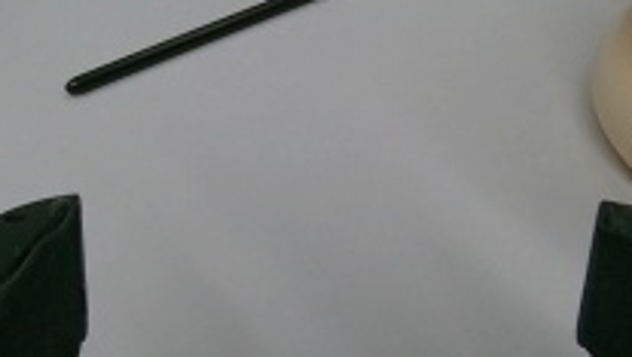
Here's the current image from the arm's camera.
Give me the depth of the spot at (x=364, y=74). Round it. Spell it out.
twenty-three centimetres
Work out how far the spot at (x=16, y=47) is from the camera's viewpoint. Round it. Spell it out.
twenty-four centimetres
How long would a straight line from the spot at (x=175, y=230) to the spot at (x=355, y=221) be? Round it. Spell it out.
five centimetres
what is distance of the spot at (x=175, y=230) to the camera
Round it. Spell it out.
nineteen centimetres
What's farther from the viewpoint: the spot at (x=355, y=221) or the spot at (x=364, y=1)?
the spot at (x=364, y=1)
Please report the distance between the lens and the spot at (x=114, y=218). Round it. Spell it out.
nineteen centimetres
Say whether the spot at (x=169, y=306) is located less than 30 centimetres from the camera that shot this. (Y/N)
Y
